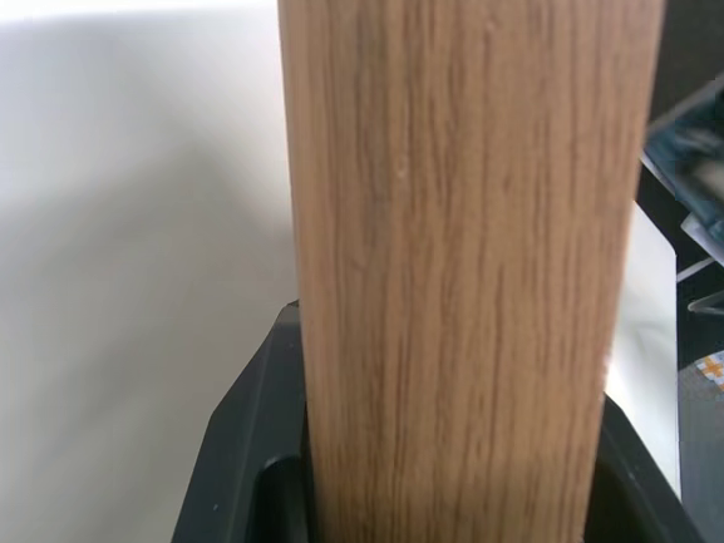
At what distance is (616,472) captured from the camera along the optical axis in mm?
63

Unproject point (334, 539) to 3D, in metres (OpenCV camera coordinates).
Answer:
(-0.003, 0.033, 0.061)

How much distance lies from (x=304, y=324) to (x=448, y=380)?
0.70 inches

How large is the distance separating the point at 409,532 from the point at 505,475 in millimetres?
13

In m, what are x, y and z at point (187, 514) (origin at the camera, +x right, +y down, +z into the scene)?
(-0.020, 0.028, 0.056)

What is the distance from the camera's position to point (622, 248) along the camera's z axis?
57mm

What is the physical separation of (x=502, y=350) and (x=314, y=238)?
0.024m

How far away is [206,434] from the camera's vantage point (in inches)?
2.58

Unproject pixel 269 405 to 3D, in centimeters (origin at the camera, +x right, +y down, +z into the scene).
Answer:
(-1.2, 1.8, 6.6)

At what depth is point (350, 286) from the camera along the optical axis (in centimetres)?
5.3

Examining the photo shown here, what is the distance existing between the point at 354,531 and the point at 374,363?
0.073 feet

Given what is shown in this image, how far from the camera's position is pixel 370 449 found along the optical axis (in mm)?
55

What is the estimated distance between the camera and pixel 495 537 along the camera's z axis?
0.191 ft

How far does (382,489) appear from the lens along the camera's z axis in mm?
57

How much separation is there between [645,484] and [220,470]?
2.08 inches

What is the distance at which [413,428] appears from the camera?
5.4 centimetres

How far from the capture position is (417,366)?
0.053m
